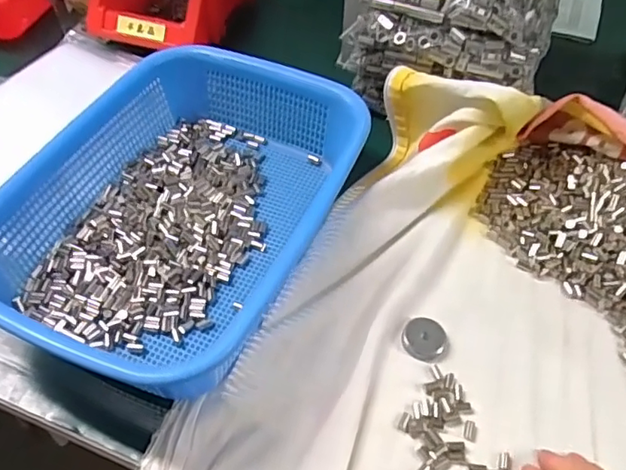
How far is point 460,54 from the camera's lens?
0.461 meters

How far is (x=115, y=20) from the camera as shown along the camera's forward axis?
58.1 cm

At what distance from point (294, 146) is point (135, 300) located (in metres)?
0.201

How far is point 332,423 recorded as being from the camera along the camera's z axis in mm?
359

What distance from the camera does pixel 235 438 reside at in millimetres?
354

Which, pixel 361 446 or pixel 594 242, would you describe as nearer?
pixel 361 446

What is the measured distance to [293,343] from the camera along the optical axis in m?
0.390

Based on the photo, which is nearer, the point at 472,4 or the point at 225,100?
the point at 472,4

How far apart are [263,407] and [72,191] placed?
0.222 meters

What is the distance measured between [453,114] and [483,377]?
20.3cm

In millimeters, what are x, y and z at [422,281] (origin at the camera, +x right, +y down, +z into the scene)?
(81, 34, 427)

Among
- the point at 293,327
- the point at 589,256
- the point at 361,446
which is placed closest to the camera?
the point at 361,446

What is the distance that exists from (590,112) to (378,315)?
0.250m

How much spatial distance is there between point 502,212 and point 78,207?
0.341 m

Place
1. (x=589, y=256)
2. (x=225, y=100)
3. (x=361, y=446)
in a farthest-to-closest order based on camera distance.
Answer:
1. (x=225, y=100)
2. (x=589, y=256)
3. (x=361, y=446)

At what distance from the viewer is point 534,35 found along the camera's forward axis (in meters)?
0.471

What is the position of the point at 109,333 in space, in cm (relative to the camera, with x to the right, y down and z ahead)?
(-14.0, 6.7, 38.6)

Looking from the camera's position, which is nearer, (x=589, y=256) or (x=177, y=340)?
(x=177, y=340)

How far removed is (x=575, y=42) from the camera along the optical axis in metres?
0.633

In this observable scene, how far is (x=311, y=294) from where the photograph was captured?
1.324 feet

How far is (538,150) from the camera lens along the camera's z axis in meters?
0.520

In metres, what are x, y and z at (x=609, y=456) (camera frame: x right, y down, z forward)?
(0.181, 0.135, 0.356)

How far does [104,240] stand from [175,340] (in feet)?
0.330
